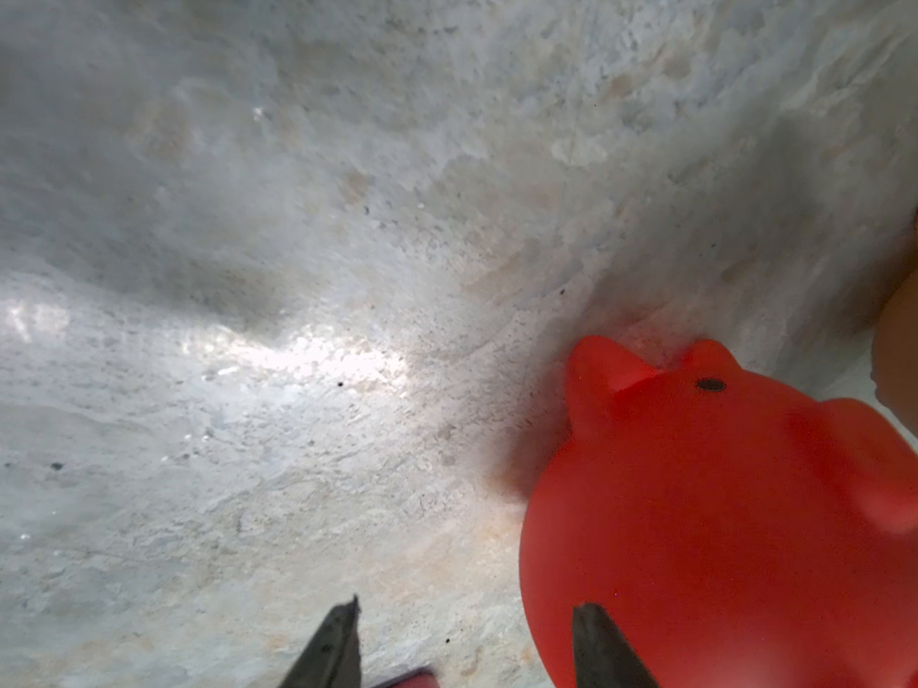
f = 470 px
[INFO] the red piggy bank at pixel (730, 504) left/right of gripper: right
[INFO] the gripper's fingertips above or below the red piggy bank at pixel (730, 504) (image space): below
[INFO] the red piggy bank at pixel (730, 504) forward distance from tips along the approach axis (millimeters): 21
